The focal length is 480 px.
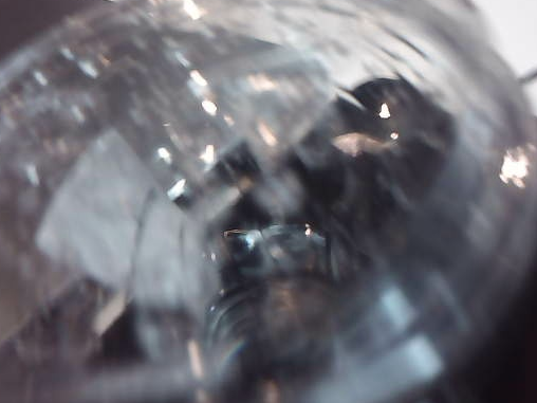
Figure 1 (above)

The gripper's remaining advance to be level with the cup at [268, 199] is 10.3 centimeters.
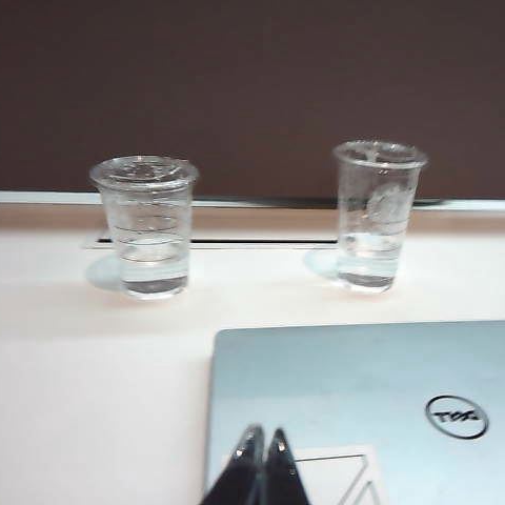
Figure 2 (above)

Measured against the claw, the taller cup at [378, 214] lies right.
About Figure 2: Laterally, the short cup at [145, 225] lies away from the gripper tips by 14.8 centimeters to the left.
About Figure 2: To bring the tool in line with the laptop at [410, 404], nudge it right.
